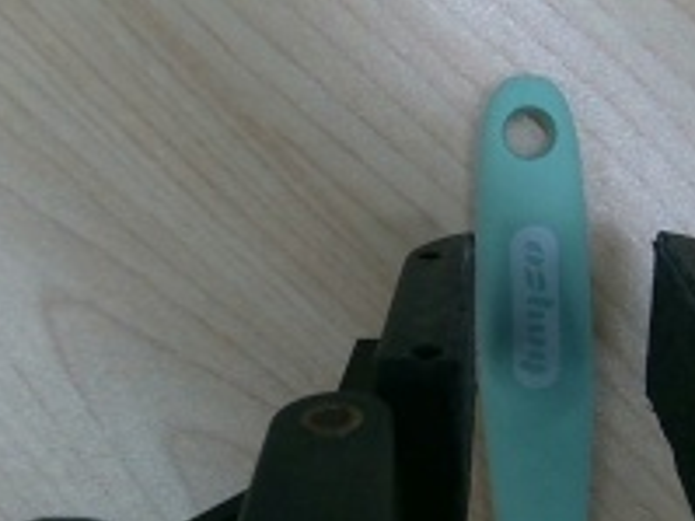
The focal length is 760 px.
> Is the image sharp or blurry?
somewhat blurry
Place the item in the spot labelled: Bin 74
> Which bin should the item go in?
Bin 74
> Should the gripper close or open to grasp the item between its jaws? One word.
close
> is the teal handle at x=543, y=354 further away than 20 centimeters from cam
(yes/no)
no
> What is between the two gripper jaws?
a teal handle with a hole
